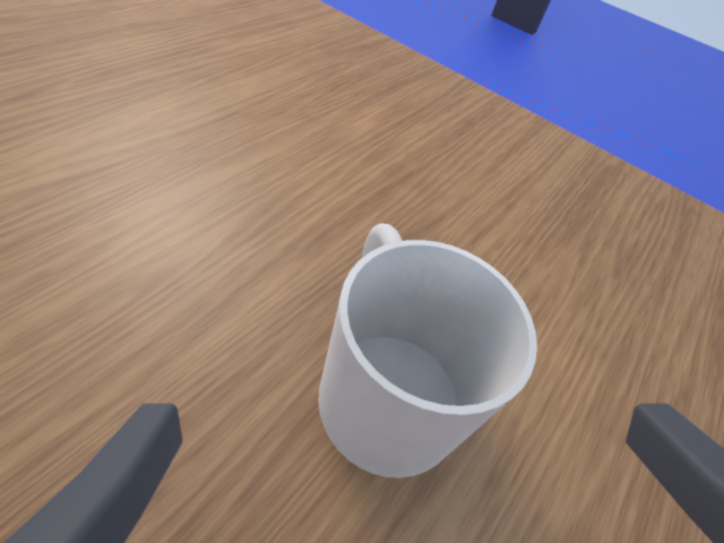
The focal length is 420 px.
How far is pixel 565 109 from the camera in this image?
7.312 feet

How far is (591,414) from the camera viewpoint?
0.842ft

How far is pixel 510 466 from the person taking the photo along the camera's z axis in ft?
0.750

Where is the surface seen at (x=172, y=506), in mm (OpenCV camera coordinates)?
(-86, 106, 191)

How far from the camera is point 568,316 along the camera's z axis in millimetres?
303

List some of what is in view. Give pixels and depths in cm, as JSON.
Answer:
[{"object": "mug", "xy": [422, 348], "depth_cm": 26.0}]

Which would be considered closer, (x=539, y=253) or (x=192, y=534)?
(x=192, y=534)

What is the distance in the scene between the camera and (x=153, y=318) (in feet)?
0.809

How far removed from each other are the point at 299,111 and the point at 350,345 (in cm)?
31.5

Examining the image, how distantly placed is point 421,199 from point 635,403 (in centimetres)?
20.9

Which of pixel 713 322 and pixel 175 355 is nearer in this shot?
pixel 175 355

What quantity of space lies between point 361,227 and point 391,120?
16.0 centimetres

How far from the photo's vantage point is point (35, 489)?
0.186m

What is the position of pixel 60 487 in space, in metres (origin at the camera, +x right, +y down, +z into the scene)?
(-0.134, 0.096, 0.188)

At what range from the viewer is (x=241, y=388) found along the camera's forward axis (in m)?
0.230

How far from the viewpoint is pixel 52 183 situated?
297 mm

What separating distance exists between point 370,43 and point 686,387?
48.4 centimetres

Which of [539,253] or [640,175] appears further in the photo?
[640,175]
